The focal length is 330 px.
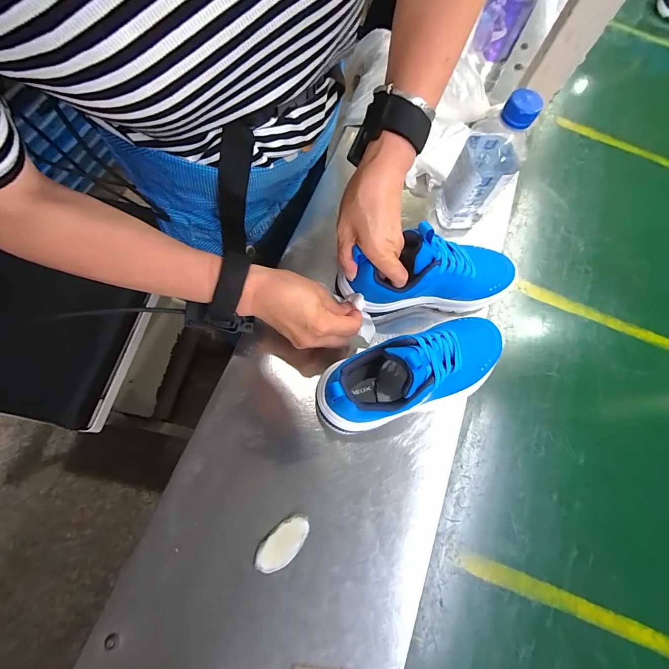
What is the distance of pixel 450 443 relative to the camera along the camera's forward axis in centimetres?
35.7

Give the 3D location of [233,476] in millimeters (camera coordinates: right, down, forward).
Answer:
(-102, 145, 332)

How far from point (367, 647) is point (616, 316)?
1.638 feet

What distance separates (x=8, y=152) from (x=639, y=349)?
67.9cm

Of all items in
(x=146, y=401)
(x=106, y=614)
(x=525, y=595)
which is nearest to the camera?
(x=106, y=614)

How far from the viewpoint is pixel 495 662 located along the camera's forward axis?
32.4cm

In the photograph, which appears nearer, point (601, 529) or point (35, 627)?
point (601, 529)

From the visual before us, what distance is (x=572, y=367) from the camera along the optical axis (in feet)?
1.40

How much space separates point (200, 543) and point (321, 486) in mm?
125

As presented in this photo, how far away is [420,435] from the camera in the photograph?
1.160 feet

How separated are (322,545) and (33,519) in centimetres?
104.0

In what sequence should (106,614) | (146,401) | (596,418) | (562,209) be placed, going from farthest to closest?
(146,401), (562,209), (596,418), (106,614)

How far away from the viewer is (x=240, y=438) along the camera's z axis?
1.131 feet

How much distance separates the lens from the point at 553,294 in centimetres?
45.7

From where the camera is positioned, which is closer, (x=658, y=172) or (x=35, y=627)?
(x=658, y=172)

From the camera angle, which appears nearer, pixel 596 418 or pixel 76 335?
pixel 596 418

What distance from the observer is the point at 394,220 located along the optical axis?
29.9 centimetres

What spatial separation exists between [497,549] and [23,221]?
0.52 metres

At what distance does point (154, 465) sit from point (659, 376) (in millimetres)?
1150

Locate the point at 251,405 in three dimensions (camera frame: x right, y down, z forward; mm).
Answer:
(-91, 77, 355)

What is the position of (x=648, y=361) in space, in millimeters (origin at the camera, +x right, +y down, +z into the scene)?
(425, 36, 442)

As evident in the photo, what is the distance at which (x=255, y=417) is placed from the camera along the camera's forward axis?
35.2cm

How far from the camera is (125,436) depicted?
0.98 m
